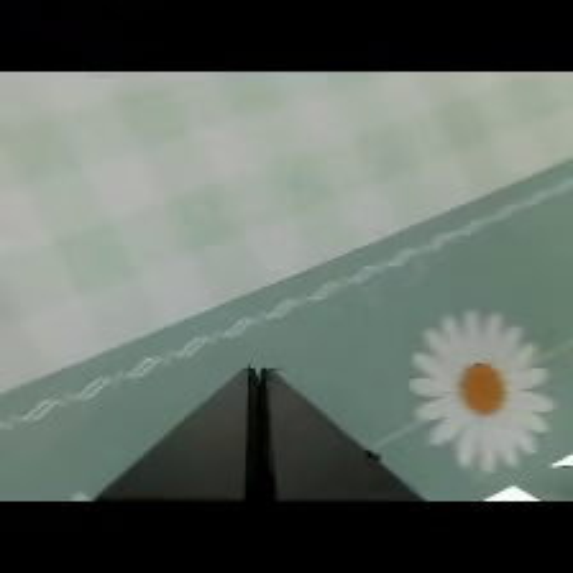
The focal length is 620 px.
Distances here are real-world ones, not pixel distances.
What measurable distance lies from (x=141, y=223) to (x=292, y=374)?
14.5 centimetres

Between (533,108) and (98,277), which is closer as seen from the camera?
(98,277)

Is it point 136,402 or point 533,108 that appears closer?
point 136,402

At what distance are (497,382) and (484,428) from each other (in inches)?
1.47

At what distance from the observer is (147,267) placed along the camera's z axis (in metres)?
0.405

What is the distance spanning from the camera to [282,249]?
43.6 centimetres

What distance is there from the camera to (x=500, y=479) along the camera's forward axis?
1.504 ft

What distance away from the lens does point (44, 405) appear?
376 millimetres

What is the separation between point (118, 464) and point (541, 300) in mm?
349

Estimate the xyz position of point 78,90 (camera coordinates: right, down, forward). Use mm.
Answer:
(-125, -136, 405)

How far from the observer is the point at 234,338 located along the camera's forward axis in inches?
16.39

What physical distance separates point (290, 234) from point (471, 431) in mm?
200

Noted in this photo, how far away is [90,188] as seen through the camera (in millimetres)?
400

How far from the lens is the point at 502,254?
0.493 meters

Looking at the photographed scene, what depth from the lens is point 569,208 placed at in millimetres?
522

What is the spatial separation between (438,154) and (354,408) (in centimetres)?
21.4

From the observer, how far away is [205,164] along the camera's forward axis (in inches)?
16.83

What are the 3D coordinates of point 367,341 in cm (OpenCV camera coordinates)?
(7.2, 3.3, 44.5)

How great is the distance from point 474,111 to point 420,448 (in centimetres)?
27.9

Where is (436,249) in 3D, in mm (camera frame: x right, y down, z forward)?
(131, -36, 475)
